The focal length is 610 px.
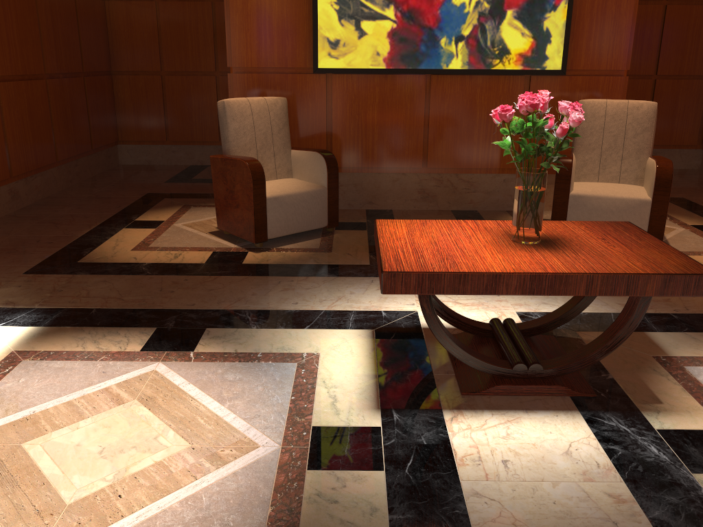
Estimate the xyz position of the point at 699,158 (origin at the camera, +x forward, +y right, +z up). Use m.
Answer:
(7.29, 4.17, 0.97)

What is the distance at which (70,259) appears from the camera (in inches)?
153

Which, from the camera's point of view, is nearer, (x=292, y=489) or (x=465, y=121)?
(x=292, y=489)

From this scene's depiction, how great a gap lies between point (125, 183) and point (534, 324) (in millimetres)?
4806

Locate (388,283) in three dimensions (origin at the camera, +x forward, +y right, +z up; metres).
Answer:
(2.10, 0.13, -0.15)

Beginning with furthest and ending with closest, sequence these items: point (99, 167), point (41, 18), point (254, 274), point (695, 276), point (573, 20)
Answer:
point (99, 167)
point (41, 18)
point (573, 20)
point (254, 274)
point (695, 276)

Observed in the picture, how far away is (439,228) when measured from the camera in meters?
2.64

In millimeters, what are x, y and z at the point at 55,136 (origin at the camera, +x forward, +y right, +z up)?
(5701, -2770, 959)

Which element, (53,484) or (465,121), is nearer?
(53,484)

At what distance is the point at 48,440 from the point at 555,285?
1.80m

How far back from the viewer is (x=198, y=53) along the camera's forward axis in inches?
273

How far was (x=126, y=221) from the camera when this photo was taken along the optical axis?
479cm

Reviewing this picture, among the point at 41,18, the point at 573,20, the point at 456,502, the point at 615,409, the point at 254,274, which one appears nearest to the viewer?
the point at 456,502

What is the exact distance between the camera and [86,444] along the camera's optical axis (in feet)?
6.63

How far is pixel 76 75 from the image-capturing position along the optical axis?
20.2 feet

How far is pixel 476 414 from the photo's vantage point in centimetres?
221

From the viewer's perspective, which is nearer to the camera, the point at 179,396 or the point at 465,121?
the point at 179,396

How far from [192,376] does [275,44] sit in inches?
124

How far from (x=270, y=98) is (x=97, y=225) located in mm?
1652

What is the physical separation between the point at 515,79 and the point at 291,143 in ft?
6.18

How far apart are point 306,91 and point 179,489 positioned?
366 cm

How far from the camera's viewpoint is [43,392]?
2.33 m

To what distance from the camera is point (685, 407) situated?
7.43 feet
